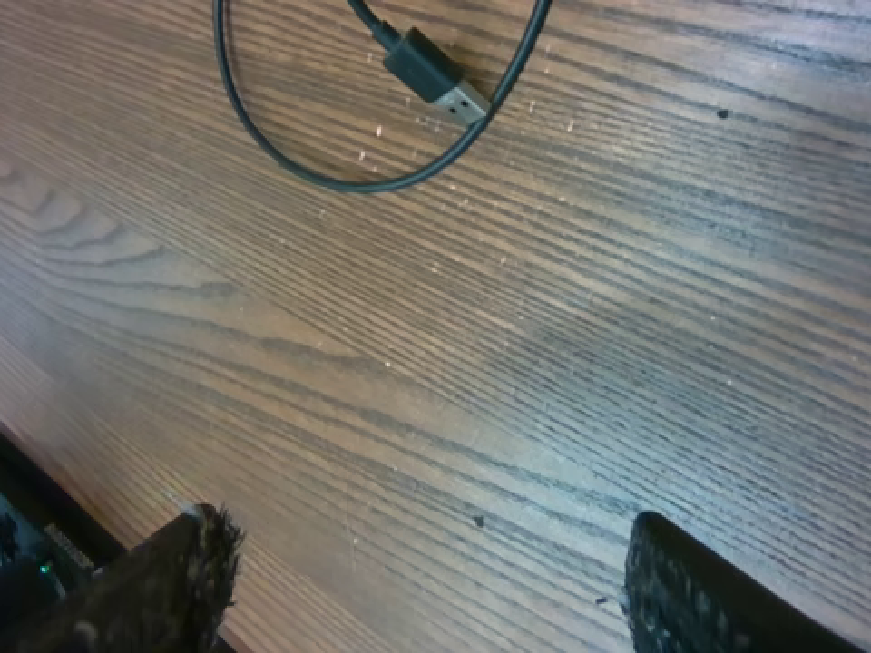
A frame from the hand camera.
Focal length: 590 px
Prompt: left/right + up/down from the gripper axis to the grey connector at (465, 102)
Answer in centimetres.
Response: right 0.7 cm, then up 5.9 cm

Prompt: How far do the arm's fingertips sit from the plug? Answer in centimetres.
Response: approximately 12.1 cm

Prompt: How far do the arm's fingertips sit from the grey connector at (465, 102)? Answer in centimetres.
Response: approximately 12.1 cm

